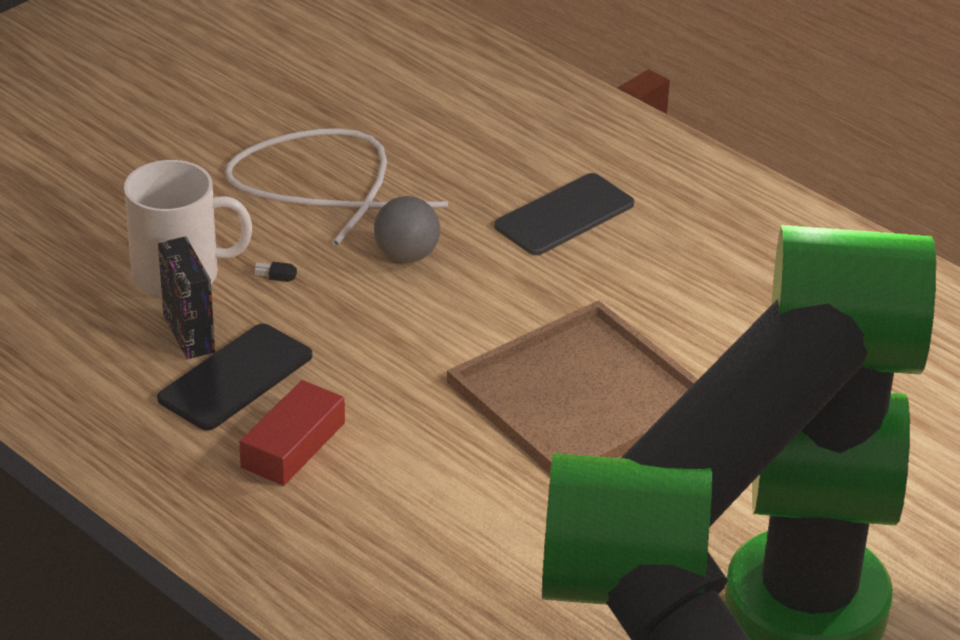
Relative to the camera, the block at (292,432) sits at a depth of 7 feet.
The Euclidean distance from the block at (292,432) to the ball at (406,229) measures 1 foot.
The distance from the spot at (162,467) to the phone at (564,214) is 2 feet.
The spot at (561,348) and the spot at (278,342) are 1 foot apart.
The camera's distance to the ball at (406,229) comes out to 8 feet.
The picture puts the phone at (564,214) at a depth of 8 feet.
